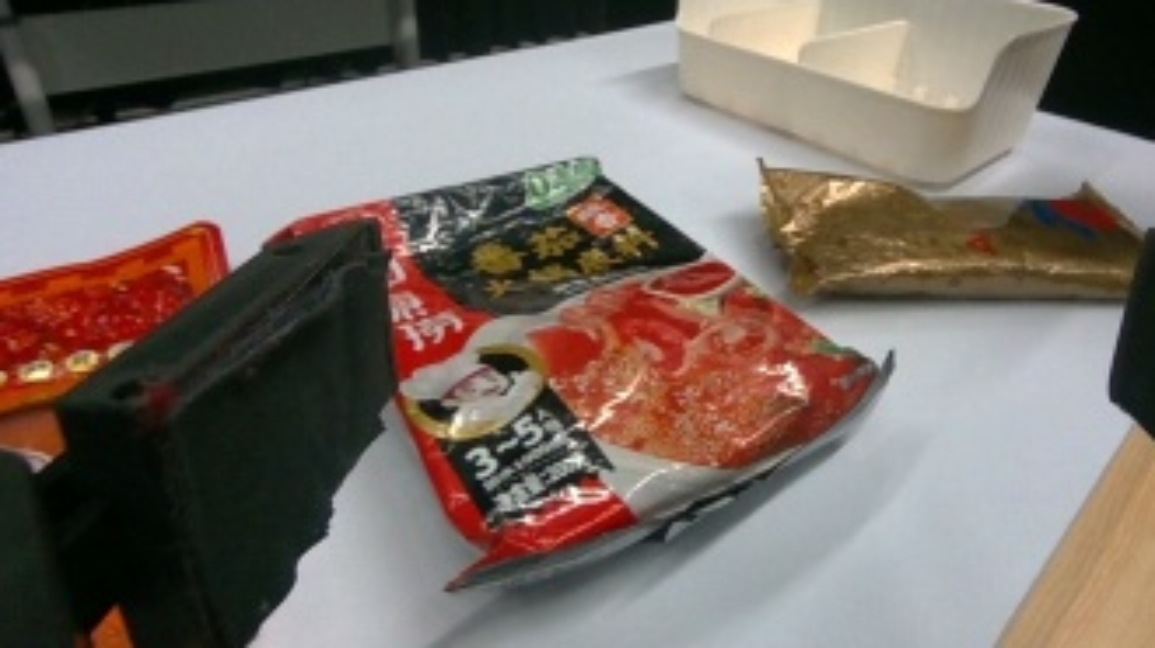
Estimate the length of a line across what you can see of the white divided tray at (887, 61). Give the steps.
Real span ~ 23.4 cm
Edge pixels: (677, 27), (1036, 104)
Span in pixels = sqrt((1036 - 677)**2 + (104 - 27)**2) = 367 px
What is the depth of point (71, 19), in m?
1.423
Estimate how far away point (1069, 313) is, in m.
0.341
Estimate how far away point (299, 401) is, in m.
0.070
